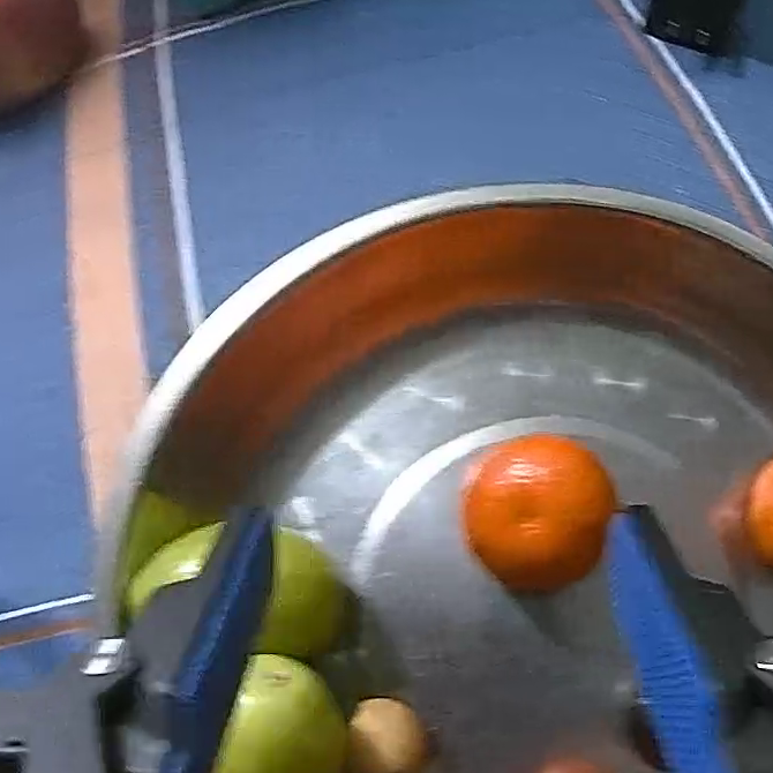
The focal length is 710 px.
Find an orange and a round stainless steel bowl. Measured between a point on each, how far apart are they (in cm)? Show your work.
Orange: at (539, 501), depth ≈ 16.1 cm
Round stainless steel bowl: at (436, 329), depth ≈ 21.1 cm
Difference in the image plane ≈ 4.7 cm
Depth difference = 21.1 - 16.1 = 5.0 cm
Distance = sqrt(difference in the image plane^2 + depth difference^2) = sqrt(4.7^2 + 5.0^2) = 6.9 cm
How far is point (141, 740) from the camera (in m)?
0.07
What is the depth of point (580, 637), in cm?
17.9
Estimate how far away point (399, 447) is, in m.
0.20
